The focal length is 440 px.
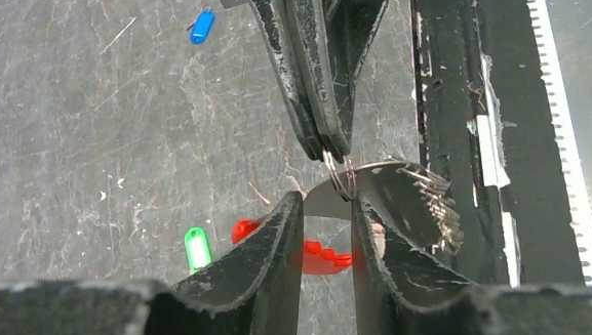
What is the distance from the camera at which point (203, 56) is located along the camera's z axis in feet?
1.775

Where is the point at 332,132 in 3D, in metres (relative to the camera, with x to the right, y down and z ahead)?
(0.010, -0.010, 0.121)

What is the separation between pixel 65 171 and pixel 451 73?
45.4cm

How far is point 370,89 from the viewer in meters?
0.448

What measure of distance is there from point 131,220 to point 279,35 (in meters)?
0.416

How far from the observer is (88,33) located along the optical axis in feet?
2.061

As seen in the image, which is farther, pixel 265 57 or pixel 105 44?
pixel 105 44

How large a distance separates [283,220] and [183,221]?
0.367m

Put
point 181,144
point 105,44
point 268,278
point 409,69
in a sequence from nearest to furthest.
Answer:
point 268,278
point 409,69
point 181,144
point 105,44

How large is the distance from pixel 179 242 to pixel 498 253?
30.1cm

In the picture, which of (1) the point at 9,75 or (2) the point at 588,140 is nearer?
(2) the point at 588,140

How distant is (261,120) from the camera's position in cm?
47.8

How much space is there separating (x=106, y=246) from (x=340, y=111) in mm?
432

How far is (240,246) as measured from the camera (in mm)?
101

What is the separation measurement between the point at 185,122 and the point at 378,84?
221 mm

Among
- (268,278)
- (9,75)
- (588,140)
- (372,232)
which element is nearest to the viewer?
(268,278)

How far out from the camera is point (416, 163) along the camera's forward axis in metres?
0.404

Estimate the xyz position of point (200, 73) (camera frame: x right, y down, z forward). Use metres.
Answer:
(-0.112, -0.113, 0.532)

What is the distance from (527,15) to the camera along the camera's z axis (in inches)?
16.34

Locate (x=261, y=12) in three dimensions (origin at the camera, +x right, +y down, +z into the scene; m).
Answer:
(-0.009, -0.043, 0.121)

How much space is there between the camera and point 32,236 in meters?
0.526

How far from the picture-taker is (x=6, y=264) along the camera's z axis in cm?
52.3
